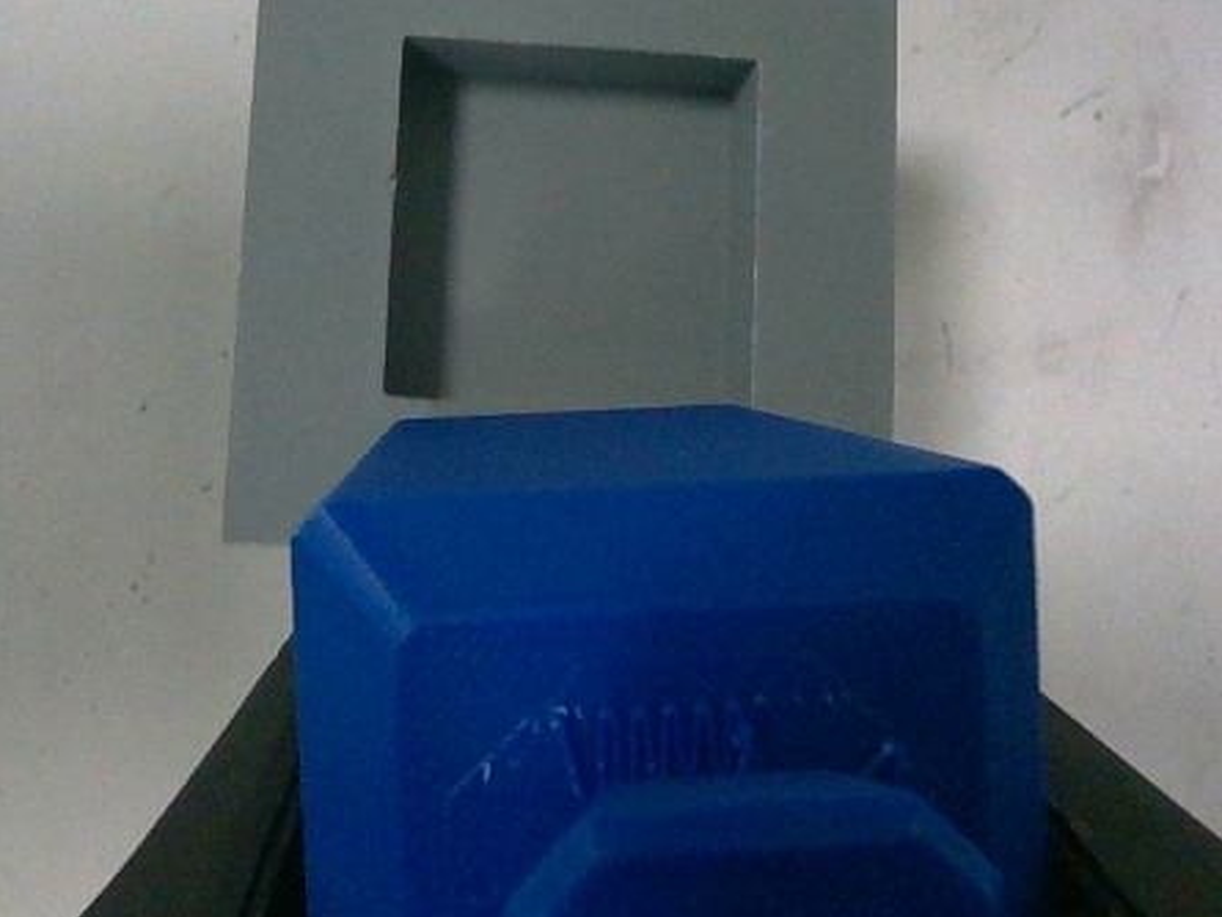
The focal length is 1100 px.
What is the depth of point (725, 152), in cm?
16.4
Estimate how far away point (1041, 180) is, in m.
0.241
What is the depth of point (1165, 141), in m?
0.244
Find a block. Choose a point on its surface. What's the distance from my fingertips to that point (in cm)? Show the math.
Where the fingertips would meet: pixel (563, 603), depth ≈ 10.0 cm
Block: pixel (670, 687), depth ≈ 6.0 cm
Forward = object depth − fingertip depth = 6.0 − 10.0 = -4.0 cm
Right of the fingertips ≈ 0.3 cm
Down from the fingertips ≈ -0.4 cm
Distance = √(forward² + right² + down²) = √((-4.0)² + 0.3² + (-0.4)²) = 4.0 cm
